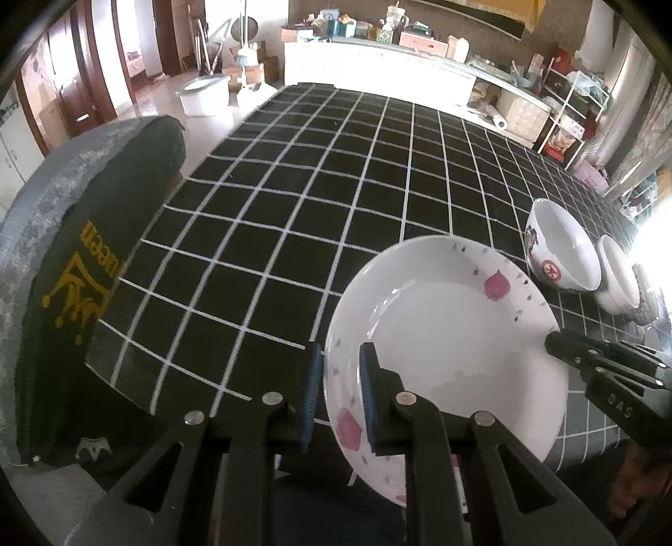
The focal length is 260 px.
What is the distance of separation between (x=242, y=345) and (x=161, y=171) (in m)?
0.499

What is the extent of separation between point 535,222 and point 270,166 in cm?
28.9

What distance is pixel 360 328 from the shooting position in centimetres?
14.7

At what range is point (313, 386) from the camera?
87 mm

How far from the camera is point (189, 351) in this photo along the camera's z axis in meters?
0.165

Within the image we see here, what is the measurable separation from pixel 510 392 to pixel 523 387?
0.042ft

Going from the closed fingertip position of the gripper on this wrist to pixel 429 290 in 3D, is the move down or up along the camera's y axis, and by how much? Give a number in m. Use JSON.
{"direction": "up", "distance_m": 0.029}

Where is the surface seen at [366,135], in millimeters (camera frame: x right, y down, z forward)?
(37, -205, 319)

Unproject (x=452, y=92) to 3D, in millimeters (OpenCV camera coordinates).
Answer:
(692, -1165, 1150)

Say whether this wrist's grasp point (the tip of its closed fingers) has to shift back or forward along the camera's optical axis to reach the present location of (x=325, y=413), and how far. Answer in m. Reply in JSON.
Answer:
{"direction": "forward", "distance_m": 0.025}

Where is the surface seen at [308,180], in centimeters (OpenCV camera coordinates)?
(-3.4, -10.9, 26.0)

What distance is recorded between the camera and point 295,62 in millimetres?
1149

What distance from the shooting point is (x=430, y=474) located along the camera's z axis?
0.045m

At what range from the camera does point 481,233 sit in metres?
0.248

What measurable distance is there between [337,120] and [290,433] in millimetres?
395

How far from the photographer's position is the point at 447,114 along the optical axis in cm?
40.6

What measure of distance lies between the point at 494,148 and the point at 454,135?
87 millimetres

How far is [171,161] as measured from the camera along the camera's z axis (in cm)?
44.9

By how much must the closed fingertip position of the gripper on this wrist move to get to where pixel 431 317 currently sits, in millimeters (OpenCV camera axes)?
(61, -11, 34)

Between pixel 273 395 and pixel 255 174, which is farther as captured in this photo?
pixel 255 174

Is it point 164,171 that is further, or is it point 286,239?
point 164,171

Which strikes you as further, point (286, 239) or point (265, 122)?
point (265, 122)

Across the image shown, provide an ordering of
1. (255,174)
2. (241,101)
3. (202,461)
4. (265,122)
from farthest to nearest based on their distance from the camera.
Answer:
1. (241,101)
2. (265,122)
3. (255,174)
4. (202,461)

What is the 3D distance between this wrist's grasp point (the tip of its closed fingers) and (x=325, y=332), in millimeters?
54

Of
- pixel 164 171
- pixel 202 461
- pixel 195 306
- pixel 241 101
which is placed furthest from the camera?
pixel 241 101

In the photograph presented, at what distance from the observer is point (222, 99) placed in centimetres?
113.0

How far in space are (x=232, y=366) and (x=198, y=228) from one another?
0.458 feet
